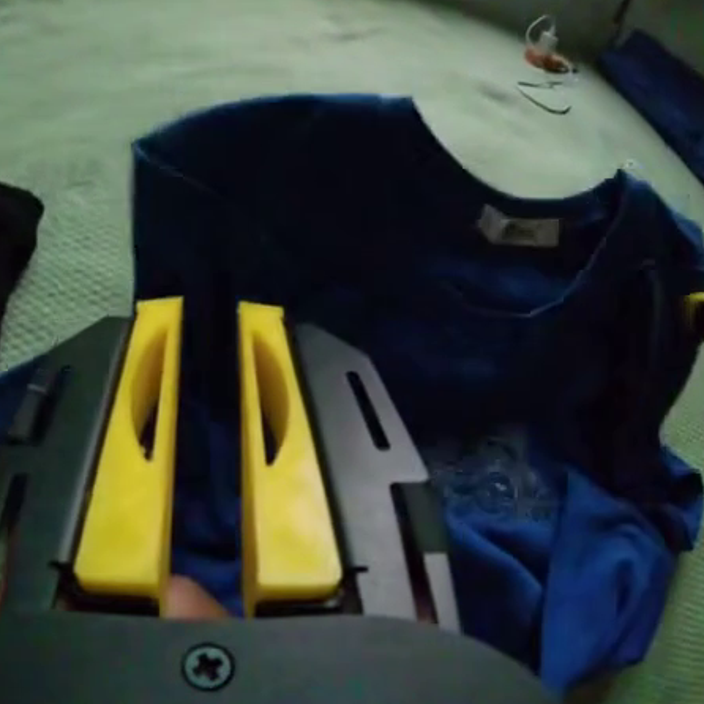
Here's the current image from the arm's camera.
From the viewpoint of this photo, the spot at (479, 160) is 489 millimetres away.
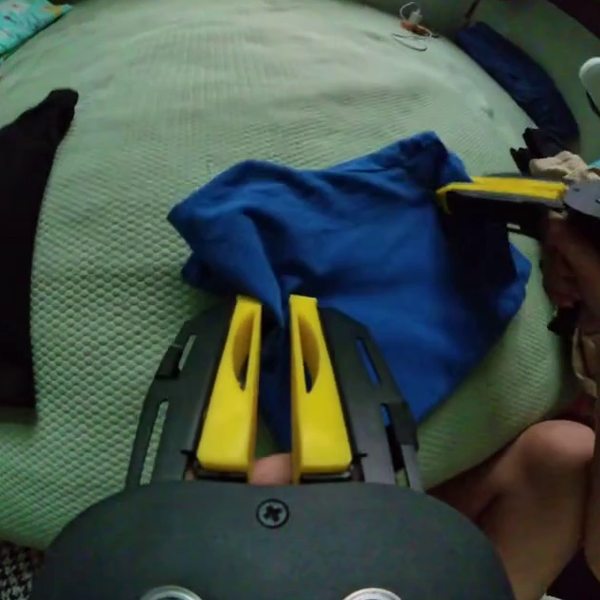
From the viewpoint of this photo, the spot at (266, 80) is 276 millimetres away.
